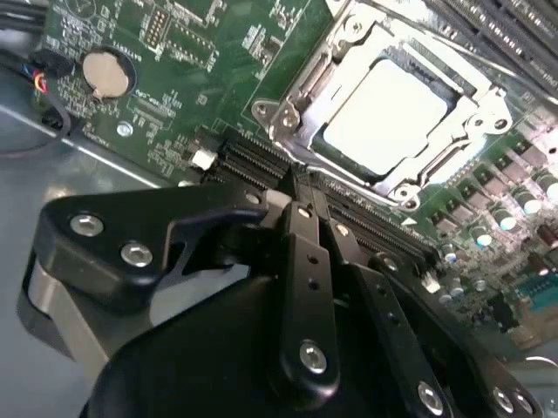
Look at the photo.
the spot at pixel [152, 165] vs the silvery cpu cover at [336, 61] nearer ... The silvery cpu cover at [336, 61].
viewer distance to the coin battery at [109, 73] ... 15.0 cm.
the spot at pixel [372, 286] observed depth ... 9.3 cm.
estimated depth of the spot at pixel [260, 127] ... 16.6 cm.
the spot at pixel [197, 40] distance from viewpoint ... 14.4 cm.
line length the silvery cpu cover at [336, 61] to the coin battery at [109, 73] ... 9.8 cm.
